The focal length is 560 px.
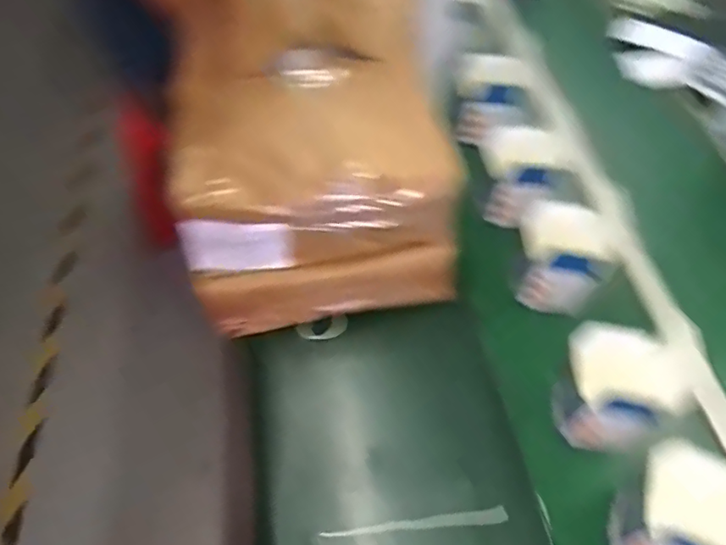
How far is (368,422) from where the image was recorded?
0.652 meters

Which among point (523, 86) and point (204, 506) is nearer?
point (523, 86)

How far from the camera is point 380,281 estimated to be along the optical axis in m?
0.691

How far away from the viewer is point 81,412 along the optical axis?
143.7 centimetres

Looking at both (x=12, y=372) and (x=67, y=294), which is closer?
(x=12, y=372)

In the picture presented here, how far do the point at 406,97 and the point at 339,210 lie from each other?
0.508 feet

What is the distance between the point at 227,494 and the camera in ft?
5.027

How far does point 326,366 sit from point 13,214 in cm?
68.7

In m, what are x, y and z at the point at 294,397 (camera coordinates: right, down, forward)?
(-0.084, 0.154, 0.695)

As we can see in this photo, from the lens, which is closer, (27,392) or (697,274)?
(697,274)

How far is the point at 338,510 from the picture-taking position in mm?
613

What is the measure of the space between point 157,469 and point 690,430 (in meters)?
1.344

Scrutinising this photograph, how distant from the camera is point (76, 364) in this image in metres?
1.424

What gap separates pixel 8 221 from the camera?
1.030 metres

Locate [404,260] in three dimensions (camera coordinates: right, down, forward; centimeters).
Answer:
(5.0, -1.4, 67.5)

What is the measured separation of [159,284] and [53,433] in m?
0.453

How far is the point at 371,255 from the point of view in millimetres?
697

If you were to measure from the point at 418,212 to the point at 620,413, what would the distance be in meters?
0.309

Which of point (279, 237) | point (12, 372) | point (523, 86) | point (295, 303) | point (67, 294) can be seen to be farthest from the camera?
point (67, 294)

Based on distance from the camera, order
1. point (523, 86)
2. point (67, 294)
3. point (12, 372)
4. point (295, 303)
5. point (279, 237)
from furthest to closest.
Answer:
point (67, 294), point (12, 372), point (523, 86), point (295, 303), point (279, 237)

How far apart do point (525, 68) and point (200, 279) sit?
57.2 centimetres

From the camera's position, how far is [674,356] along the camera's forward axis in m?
0.606

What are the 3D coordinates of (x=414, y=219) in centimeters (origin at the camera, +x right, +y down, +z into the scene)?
(6.1, -6.2, 65.6)
